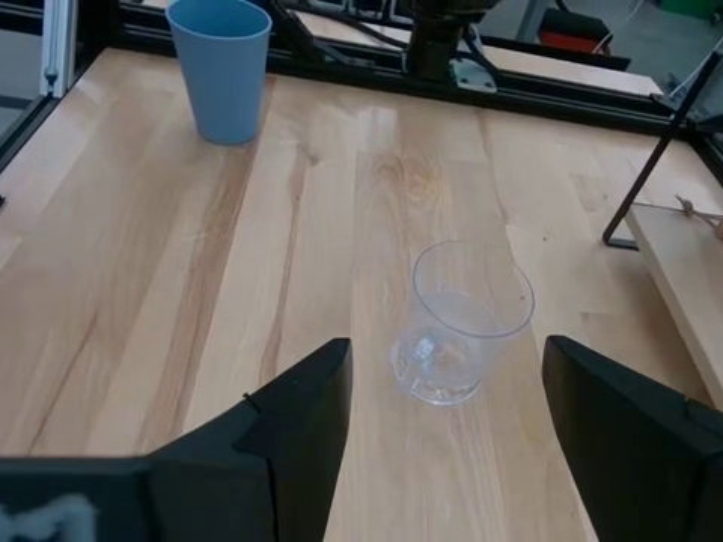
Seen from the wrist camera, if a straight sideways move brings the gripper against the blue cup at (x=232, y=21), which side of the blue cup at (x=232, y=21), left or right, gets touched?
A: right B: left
A
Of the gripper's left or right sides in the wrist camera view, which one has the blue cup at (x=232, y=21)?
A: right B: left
B
